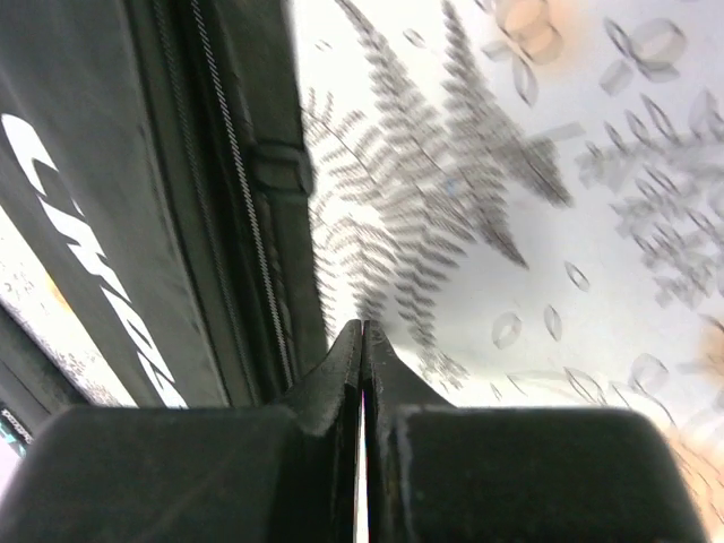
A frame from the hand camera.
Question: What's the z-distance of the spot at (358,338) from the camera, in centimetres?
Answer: Roughly 12.6 cm from the viewpoint.

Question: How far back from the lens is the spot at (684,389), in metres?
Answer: 0.102 m from the camera.

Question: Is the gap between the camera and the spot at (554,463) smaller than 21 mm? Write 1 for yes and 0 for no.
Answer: 0

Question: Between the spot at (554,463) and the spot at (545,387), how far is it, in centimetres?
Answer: Around 10.1 cm.

